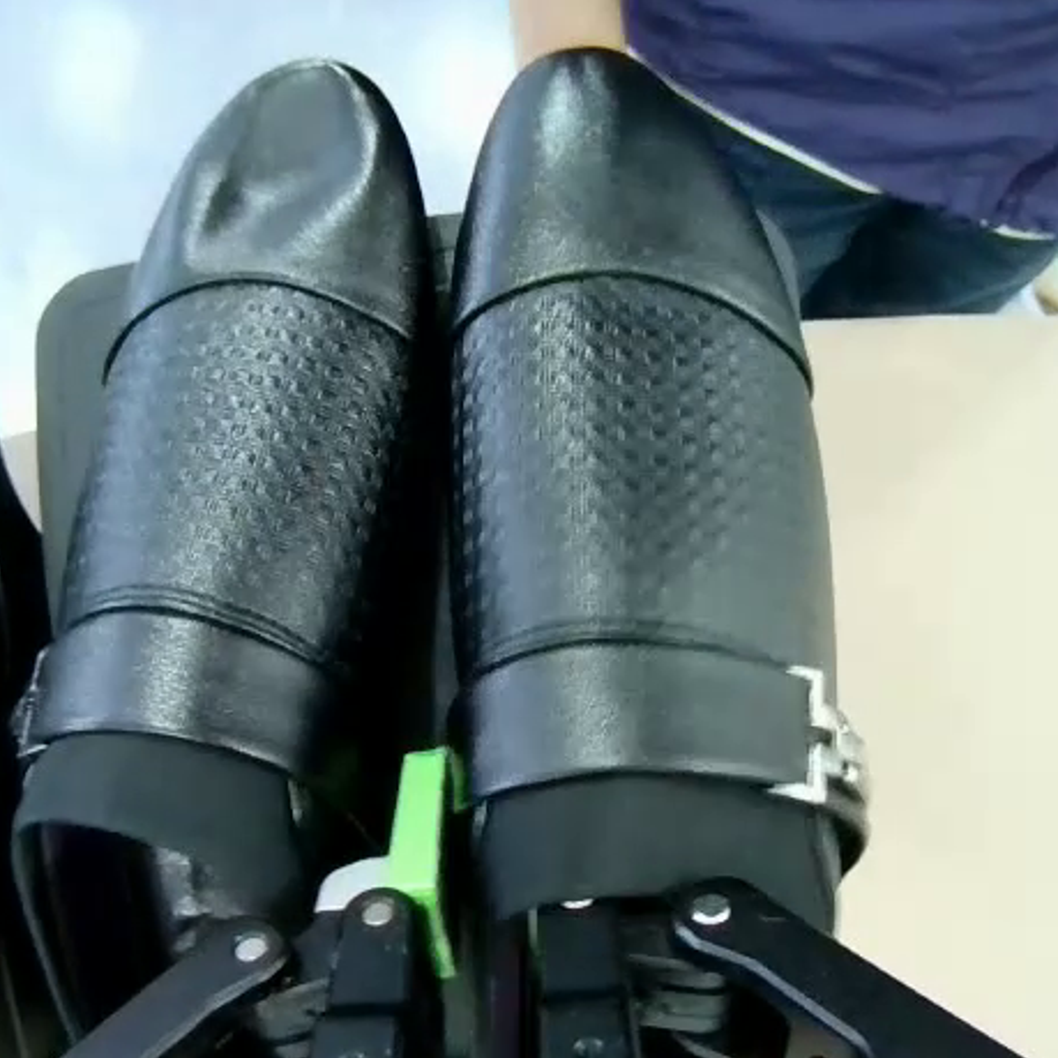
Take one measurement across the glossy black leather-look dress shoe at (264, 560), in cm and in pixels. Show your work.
Physical size ~ 7.4 cm
Edges: (77, 519), (428, 597)
Apparent size = sqrt((428 - 77)**2 + (597 - 519)**2) = 360 px
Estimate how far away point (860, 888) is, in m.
0.274
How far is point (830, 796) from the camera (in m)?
0.114
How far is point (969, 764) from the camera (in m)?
0.277
